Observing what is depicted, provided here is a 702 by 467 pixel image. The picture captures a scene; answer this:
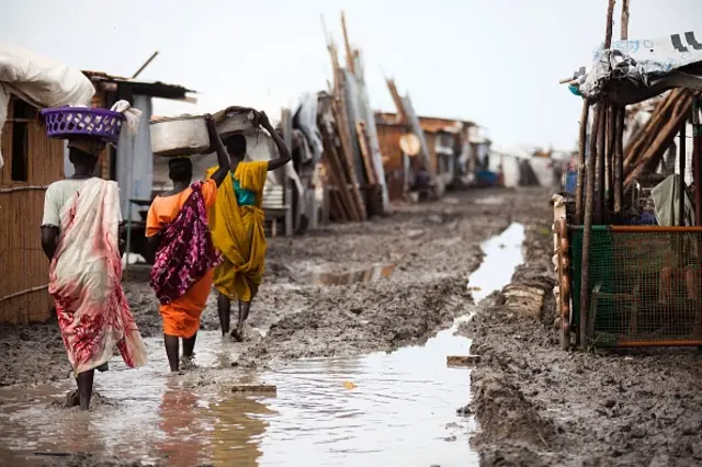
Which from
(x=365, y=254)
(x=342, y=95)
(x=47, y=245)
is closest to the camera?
(x=47, y=245)

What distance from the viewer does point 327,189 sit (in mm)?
48641

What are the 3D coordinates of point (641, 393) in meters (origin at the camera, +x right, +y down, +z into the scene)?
(1.77, 0.97, 12.72)

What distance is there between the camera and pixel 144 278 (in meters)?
25.8

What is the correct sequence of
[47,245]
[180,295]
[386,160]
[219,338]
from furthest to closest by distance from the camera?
[386,160] → [219,338] → [180,295] → [47,245]

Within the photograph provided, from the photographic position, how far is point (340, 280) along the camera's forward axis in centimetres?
2735

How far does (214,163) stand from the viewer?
3630 cm

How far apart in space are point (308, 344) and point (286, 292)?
719 cm

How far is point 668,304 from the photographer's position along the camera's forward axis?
606 inches

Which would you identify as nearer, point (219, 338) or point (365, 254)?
point (219, 338)

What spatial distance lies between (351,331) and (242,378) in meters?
3.79

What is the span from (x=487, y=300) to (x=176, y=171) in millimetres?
8543

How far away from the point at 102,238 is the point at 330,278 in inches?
618

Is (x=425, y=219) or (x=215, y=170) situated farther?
(x=425, y=219)

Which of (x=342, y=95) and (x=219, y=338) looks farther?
(x=342, y=95)

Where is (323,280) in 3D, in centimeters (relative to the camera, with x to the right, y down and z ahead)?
(-37, 61, 2729)

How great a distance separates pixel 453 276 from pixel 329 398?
47.1ft

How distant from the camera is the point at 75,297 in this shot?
11.9m

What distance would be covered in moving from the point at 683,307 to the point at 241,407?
419 centimetres

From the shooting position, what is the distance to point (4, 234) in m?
17.2

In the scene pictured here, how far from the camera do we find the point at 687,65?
15.2m

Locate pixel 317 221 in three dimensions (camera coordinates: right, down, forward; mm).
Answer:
(-755, -260, 47084)

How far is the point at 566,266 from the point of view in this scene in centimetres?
1569
